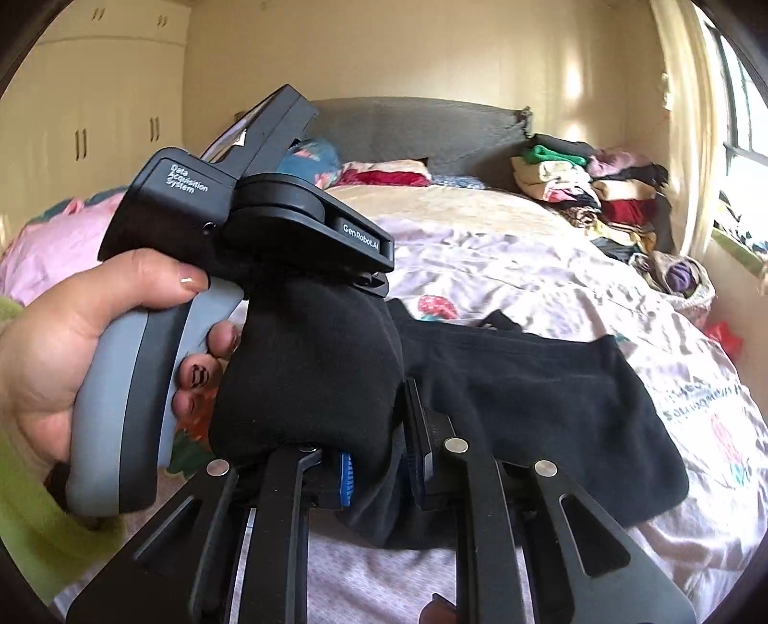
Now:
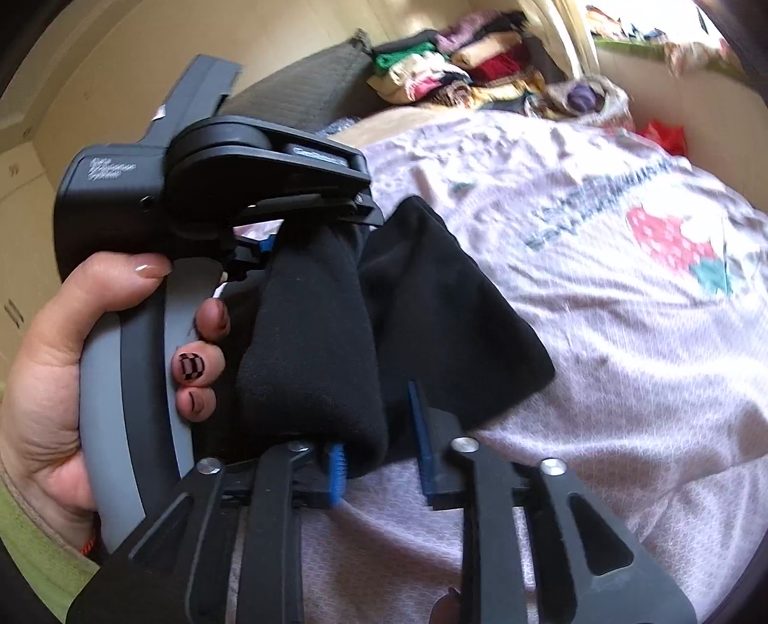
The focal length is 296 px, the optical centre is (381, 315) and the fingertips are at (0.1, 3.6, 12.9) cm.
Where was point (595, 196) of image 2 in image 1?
[699, 396]
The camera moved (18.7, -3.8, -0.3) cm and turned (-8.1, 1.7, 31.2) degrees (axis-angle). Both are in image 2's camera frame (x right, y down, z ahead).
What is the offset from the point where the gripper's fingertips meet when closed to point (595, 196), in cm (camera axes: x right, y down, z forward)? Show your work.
Same point in image 1: (699, 396)
Lens distortion: too large to triangulate
Depth ≈ 20.4 cm
Right of the camera ≈ 19.9 cm
Down from the camera ≈ -11.0 cm
From the fingertips = (right, down, depth) − fingertips = (19.9, -11.0, 20.4) − (0.1, 3.6, 12.9) = (19.8, -14.6, 7.5) cm
Between the fingers? no
